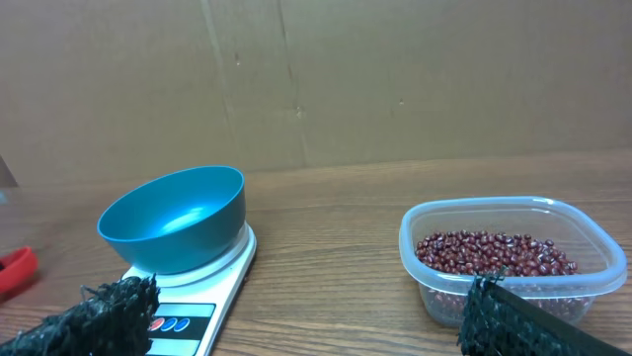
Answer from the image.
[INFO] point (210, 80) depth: 619 millimetres.
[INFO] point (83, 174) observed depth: 785 millimetres.
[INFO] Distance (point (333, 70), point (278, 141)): 176 millimetres.
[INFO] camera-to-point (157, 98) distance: 657 millimetres.
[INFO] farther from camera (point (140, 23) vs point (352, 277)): Point (140, 23).
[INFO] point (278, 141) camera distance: 646 millimetres.
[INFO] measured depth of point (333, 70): 567 millimetres.
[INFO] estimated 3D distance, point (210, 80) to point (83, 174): 444 millimetres.
